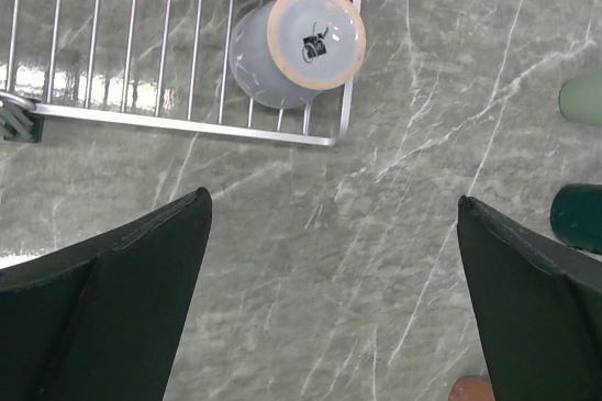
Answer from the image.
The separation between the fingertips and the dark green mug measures 45 centimeters.
